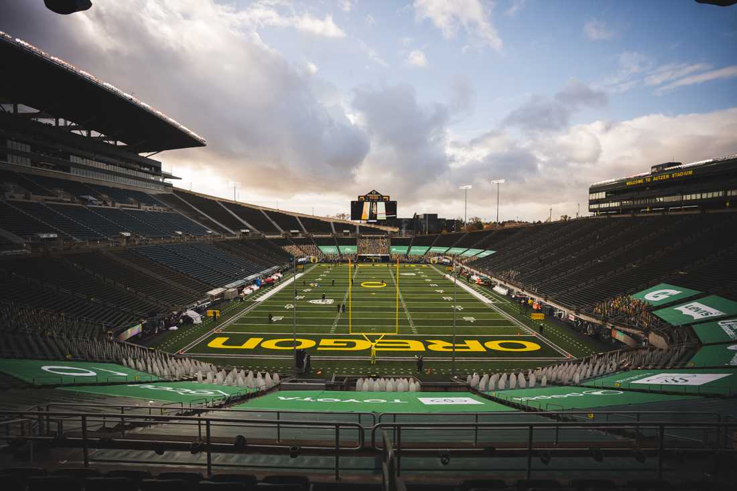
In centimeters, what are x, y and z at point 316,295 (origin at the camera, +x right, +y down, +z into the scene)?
(-531, 514, 3312)

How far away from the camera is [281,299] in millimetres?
31516

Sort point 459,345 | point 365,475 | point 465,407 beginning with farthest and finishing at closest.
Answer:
point 459,345 > point 465,407 > point 365,475

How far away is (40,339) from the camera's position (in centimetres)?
1452

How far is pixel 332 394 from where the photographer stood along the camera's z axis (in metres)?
11.7

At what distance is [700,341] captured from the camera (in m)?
15.9

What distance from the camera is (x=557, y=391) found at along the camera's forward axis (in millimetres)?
12148

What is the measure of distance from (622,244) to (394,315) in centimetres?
2756

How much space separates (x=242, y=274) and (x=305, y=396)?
30992mm

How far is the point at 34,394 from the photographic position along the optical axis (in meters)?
8.73

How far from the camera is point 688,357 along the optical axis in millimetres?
14477

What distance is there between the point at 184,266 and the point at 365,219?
32.0m

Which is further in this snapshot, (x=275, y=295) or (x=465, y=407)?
(x=275, y=295)

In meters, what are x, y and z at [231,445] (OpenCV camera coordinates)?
(-1.97, 2.87, 4.64)

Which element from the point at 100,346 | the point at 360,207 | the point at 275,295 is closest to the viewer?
the point at 100,346

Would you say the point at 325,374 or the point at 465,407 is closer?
the point at 465,407

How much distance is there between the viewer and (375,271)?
162ft

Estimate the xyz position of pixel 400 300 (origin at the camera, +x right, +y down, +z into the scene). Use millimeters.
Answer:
(3114, 5375, 31672)

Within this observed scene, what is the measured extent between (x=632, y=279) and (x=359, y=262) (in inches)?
1635

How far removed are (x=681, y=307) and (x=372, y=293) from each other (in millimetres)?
23763

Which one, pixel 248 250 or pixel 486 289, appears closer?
pixel 486 289

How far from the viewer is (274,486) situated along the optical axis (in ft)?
11.7

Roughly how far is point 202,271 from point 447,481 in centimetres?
3614
